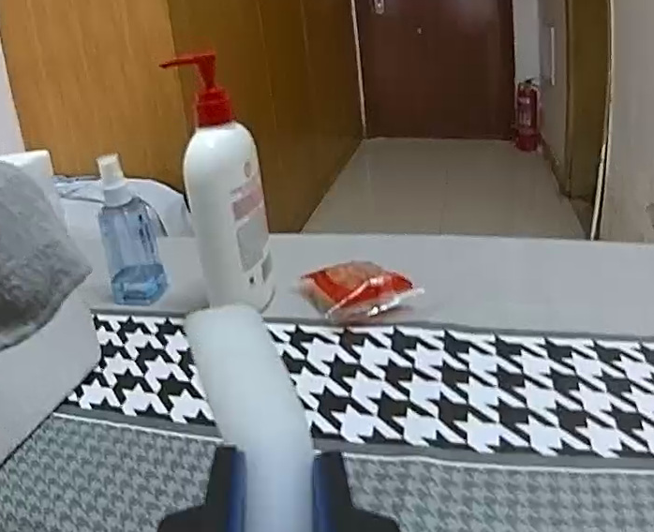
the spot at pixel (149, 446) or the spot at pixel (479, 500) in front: The spot at pixel (479, 500)
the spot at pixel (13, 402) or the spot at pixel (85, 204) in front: The spot at pixel (13, 402)
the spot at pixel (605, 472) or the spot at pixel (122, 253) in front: The spot at pixel (605, 472)
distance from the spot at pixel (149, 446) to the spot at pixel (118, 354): 11.3 cm
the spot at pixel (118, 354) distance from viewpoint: 40.4 cm
